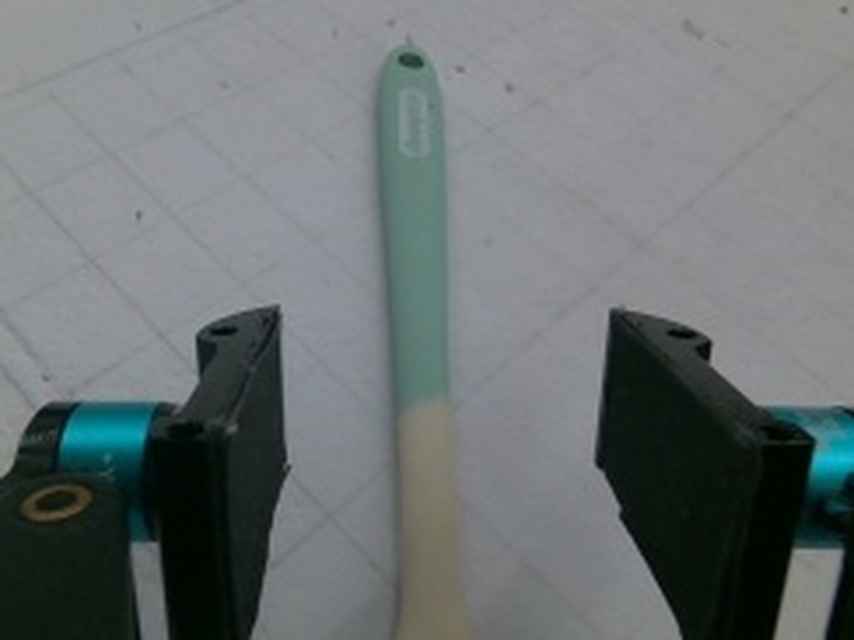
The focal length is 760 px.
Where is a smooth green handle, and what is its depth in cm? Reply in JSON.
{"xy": [411, 96], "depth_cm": 19.1}
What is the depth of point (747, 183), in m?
0.195
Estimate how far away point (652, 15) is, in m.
0.235
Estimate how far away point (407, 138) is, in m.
0.182
